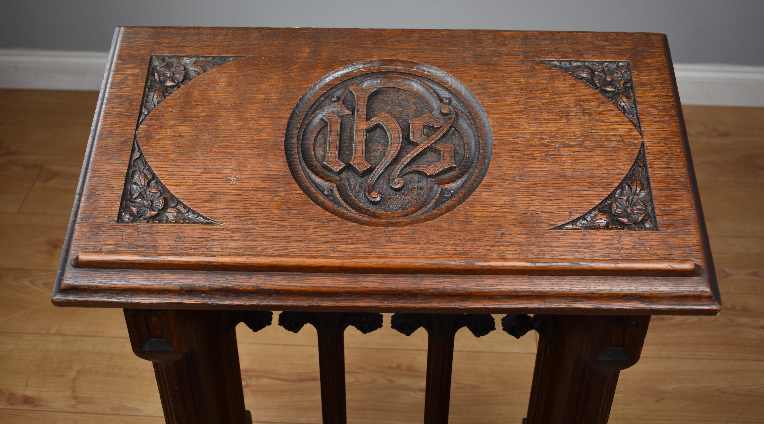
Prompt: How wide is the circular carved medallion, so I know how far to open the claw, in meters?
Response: 0.196m

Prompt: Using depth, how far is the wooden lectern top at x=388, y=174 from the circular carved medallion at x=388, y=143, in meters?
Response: 0.035m

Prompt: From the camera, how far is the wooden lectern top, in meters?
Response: 1.031m

